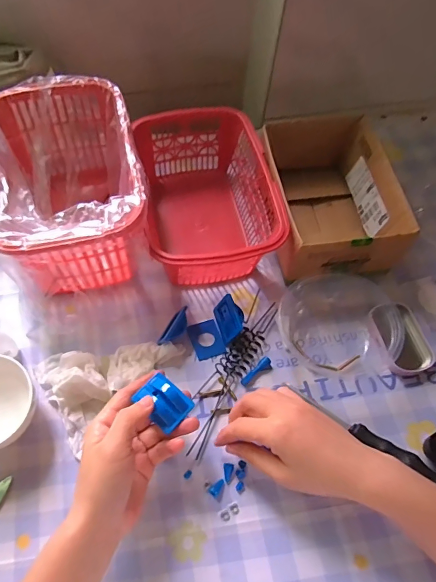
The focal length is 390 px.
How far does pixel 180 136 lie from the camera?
513 mm

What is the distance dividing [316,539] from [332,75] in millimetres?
536

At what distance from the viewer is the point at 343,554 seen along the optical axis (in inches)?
12.62

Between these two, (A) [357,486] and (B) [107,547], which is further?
(A) [357,486]

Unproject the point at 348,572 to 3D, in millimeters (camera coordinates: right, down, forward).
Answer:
(109, 235, 315)

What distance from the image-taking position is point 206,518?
329 millimetres

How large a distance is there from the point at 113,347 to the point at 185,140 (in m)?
0.278

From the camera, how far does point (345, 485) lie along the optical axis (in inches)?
11.50

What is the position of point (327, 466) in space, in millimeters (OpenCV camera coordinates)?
(82, 133, 294)

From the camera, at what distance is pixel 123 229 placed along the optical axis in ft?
1.145

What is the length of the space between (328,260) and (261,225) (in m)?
0.083

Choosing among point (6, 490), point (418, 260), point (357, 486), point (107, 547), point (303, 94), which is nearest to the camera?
point (107, 547)

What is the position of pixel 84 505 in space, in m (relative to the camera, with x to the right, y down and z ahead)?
(-0.096, 0.154, 0.259)

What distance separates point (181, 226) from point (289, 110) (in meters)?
0.224

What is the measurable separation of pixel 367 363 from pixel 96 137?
41.5cm

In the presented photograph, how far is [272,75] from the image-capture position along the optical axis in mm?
549

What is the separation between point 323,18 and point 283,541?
0.551 meters

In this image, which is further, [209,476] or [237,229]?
[237,229]

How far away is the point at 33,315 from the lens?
40.9cm

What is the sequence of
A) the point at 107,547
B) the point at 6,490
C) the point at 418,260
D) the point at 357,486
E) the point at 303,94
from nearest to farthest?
the point at 107,547, the point at 357,486, the point at 6,490, the point at 418,260, the point at 303,94

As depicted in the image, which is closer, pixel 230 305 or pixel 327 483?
pixel 327 483

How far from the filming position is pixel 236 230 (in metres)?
0.505

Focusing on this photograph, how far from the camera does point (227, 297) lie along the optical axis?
0.420 meters
